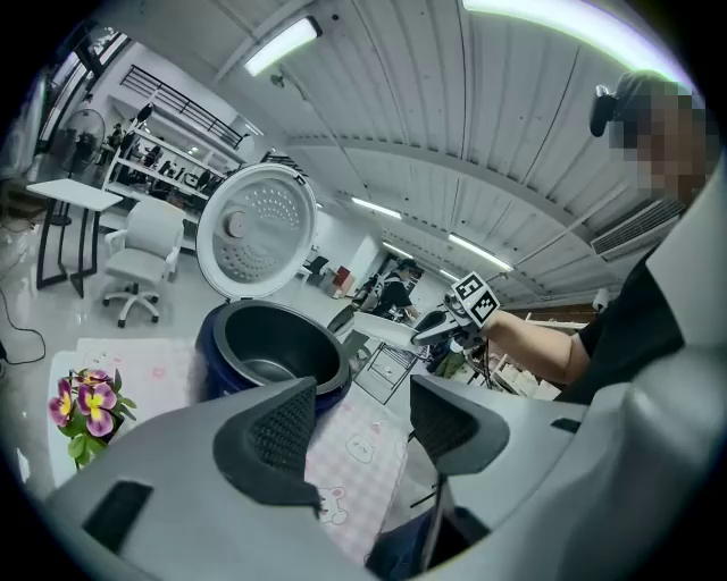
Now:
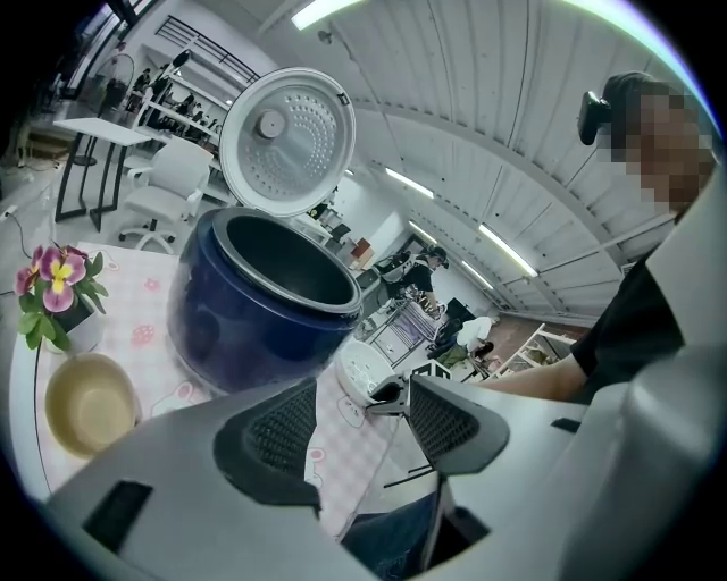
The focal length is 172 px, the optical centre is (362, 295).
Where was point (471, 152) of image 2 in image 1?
[428, 170]
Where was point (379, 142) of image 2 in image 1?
[342, 173]
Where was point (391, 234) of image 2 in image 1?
[368, 257]
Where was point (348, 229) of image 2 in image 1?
[326, 260]
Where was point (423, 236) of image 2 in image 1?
[398, 253]
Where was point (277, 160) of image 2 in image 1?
[250, 252]
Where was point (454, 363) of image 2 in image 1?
[454, 371]
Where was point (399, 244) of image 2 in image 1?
[377, 265]
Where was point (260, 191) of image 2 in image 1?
[240, 280]
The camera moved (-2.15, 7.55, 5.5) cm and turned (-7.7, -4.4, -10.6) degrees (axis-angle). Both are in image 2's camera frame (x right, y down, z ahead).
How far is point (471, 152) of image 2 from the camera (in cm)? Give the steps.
Match in image 1: (428, 170)
Lens distortion: too large to triangulate
Depth by eye ≈ 165.8 cm
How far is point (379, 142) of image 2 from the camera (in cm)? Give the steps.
Match in image 1: (342, 173)
Lens distortion: too large to triangulate
Depth by eye ≈ 283.8 cm
